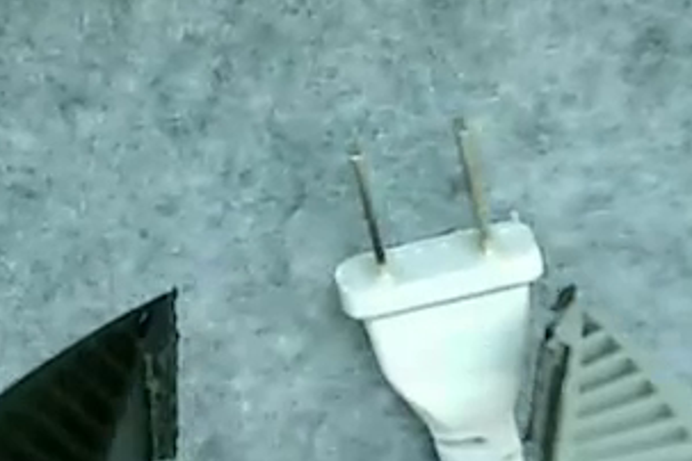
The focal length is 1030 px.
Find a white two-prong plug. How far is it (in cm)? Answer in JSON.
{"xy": [441, 302], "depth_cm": 12.9}
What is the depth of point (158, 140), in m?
0.135
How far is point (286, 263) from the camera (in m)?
0.137
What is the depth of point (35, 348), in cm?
14.3
